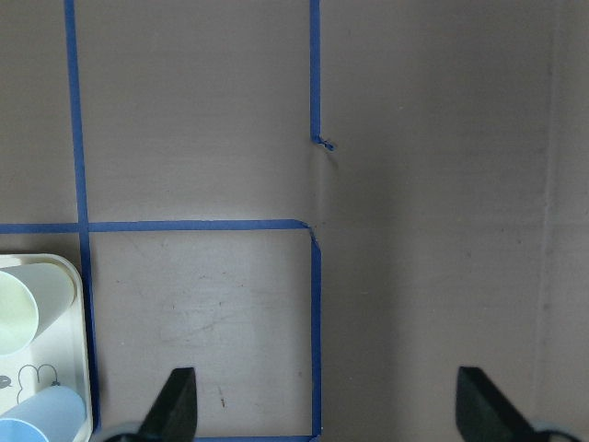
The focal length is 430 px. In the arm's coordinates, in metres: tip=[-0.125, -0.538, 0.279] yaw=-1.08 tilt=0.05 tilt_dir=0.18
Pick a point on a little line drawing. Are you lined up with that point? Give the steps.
Little line drawing: at (31, 377)
Going straight down, the gripper lands at: (307, 259)
Gap right in the picture ≈ -0.301 m
Gap up in the picture ≈ -0.122 m
Picture right, in the arm's axes = (cos(yaw), sin(yaw)) = (cos(-1.08), sin(-1.08)) = (0.471, -0.882)
Picture up, in the arm's axes = (-sin(yaw), cos(yaw)) = (0.882, 0.471)
Move = gap right × picture right + gap up × picture up = -0.301 × (0.471, -0.882) + (-0.122) × (0.882, 0.471) = (-0.249, 0.208) m
Target = tip + move = (-0.125, -0.538) + (-0.249, 0.208) = (-0.374, -0.330) m
Length of the move = √((-0.249)² + 0.208²) = 0.324 m
Lined up (within 0.02 m)? 0.324 ≥ 0.02, so no
